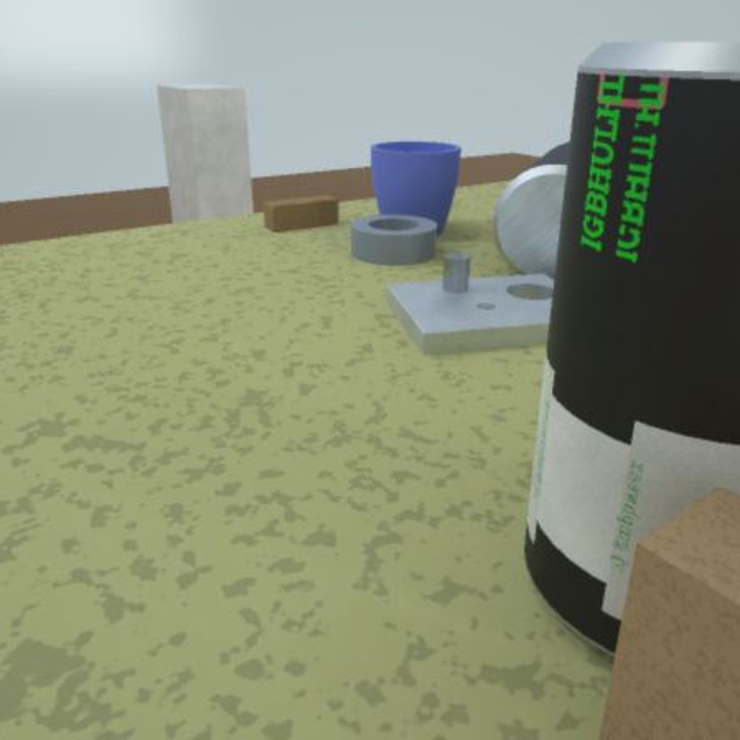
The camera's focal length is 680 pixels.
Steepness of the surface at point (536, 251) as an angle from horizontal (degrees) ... 90 deg
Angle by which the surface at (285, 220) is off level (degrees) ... 90 deg
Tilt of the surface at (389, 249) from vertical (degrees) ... 0 deg
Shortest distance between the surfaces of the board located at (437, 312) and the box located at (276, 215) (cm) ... 16.4 centimetres
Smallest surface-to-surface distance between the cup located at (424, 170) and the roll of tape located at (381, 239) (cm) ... 0.6 centimetres
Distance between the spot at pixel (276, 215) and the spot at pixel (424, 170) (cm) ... 11.1 centimetres
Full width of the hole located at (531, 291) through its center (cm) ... 2.5 centimetres
